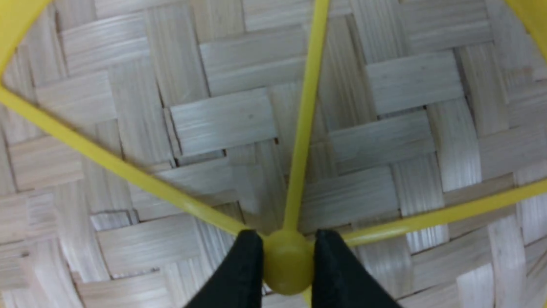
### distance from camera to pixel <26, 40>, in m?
about 0.125 m

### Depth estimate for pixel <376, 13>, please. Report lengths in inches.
about 4.8 in

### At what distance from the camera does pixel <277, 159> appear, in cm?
about 12.1 cm

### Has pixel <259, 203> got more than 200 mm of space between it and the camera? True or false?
false

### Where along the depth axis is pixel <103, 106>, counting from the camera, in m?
about 0.124 m

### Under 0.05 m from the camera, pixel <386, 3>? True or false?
false

